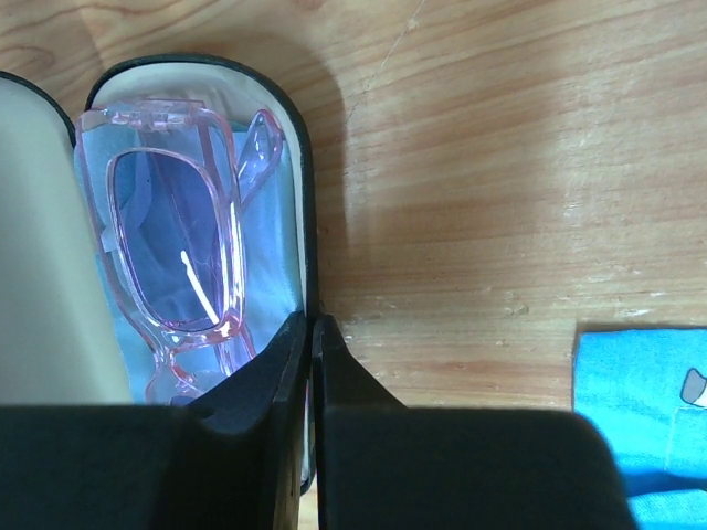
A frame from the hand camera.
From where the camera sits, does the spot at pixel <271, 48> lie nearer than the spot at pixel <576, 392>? Yes
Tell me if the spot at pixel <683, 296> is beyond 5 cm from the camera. Yes
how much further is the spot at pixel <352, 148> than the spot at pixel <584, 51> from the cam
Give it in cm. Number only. 2.4
